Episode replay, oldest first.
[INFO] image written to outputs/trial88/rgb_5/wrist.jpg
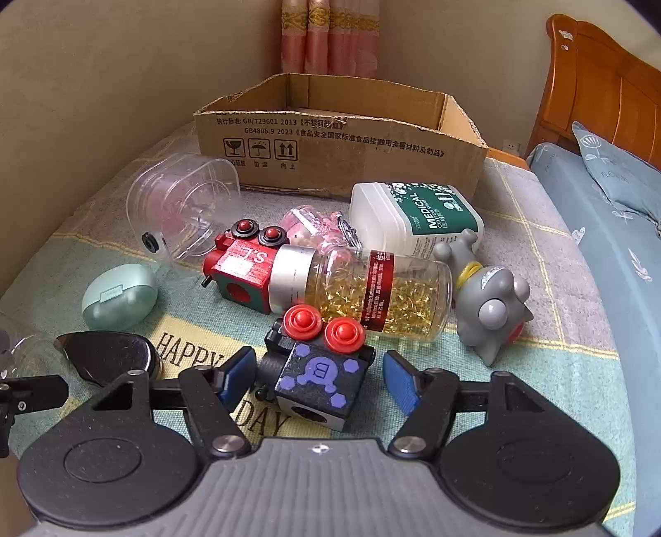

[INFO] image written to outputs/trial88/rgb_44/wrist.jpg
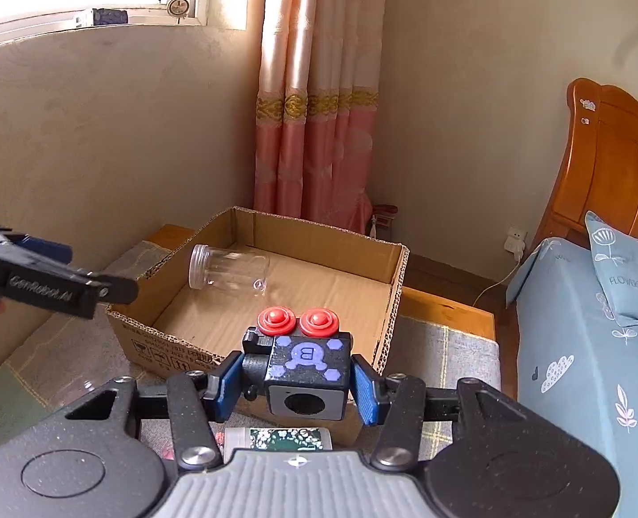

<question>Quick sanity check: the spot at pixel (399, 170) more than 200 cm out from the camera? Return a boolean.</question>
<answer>false</answer>
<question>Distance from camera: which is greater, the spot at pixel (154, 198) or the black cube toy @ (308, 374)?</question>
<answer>The spot at pixel (154, 198) is farther.</answer>
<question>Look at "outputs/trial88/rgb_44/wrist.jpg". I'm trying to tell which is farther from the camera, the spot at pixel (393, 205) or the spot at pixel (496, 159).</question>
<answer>the spot at pixel (393, 205)</answer>
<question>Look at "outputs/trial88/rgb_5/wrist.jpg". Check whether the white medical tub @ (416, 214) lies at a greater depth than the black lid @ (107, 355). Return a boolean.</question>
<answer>true</answer>
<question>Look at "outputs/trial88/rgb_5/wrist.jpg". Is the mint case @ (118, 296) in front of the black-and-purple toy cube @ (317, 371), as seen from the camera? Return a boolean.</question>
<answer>false</answer>
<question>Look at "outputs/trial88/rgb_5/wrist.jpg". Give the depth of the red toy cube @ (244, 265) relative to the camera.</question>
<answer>Roughly 17.2 cm.</answer>
